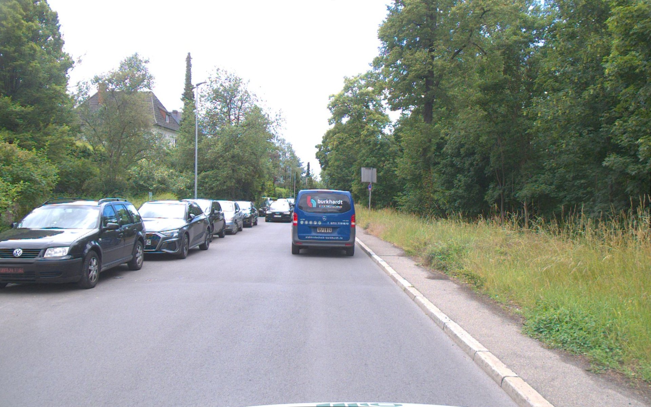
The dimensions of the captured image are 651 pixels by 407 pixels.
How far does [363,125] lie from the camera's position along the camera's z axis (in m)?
57.6

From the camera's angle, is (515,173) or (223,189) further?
(223,189)

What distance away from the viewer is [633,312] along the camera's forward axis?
19.2ft

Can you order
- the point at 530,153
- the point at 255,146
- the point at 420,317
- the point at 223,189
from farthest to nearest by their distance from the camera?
the point at 255,146, the point at 223,189, the point at 530,153, the point at 420,317

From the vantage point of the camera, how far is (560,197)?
27967 millimetres

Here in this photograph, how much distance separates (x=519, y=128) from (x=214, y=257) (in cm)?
2013

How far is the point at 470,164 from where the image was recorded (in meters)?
36.4

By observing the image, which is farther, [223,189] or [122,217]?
[223,189]

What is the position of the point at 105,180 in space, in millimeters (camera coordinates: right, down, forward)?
(-13214, -1076, 32186)

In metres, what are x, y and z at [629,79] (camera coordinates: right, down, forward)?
(7.25, -2.79, 13.27)

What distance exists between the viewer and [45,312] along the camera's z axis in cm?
746

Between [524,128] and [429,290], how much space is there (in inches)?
866

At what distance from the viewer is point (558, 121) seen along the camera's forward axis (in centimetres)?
1944

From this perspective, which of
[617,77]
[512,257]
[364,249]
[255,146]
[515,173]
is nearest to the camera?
[512,257]

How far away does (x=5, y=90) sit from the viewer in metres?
24.2

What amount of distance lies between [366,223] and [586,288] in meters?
24.8

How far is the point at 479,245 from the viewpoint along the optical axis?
41.3 ft

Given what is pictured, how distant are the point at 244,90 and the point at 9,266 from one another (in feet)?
154

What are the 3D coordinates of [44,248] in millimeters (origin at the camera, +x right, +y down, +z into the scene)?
(-4475, 725, 8546)

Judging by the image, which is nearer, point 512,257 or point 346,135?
point 512,257

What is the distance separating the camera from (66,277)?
8.60 meters

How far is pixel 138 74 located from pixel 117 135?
394 centimetres

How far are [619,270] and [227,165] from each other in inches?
1864
